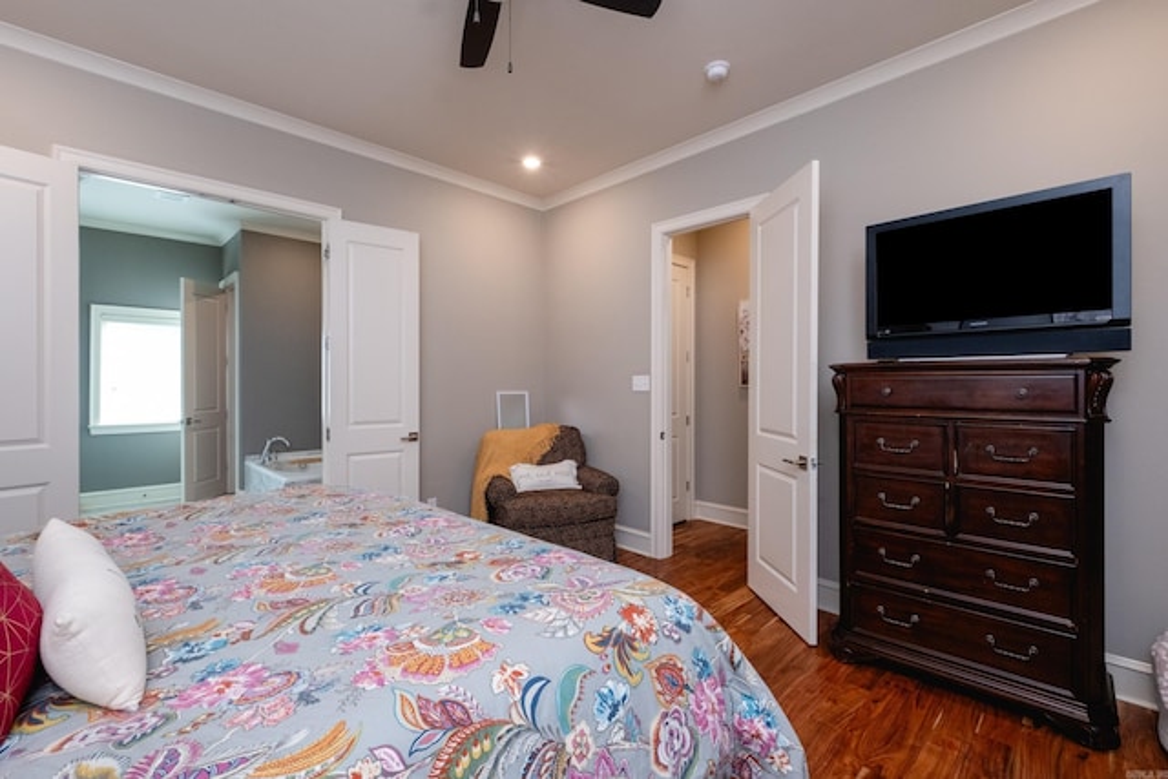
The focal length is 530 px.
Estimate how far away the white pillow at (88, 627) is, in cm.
80.0
